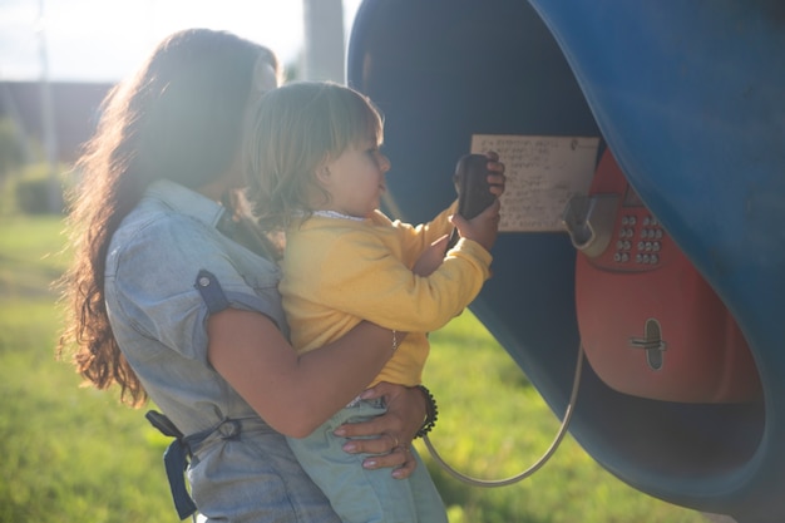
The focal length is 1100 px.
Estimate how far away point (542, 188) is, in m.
2.137
